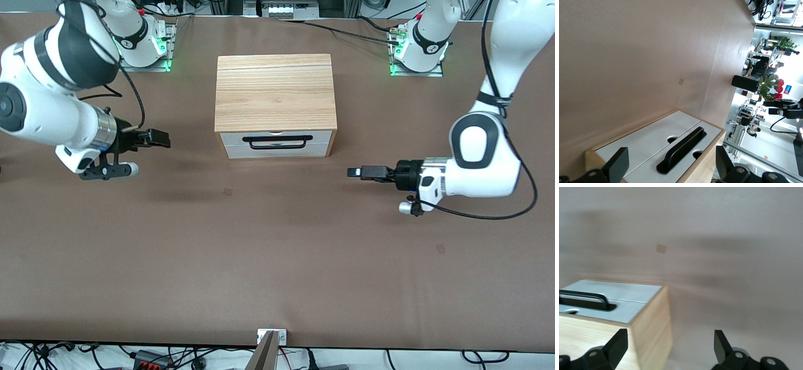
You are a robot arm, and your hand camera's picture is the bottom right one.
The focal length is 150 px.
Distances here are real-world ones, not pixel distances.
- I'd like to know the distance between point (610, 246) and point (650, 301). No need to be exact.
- Around 24 cm.
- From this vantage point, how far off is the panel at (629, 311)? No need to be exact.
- Around 34 cm.
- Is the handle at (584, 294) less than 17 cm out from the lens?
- No.
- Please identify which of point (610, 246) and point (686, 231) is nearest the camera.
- Point (686, 231).
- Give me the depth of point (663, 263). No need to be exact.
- Around 45 cm.
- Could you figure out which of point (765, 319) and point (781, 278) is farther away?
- Point (765, 319).
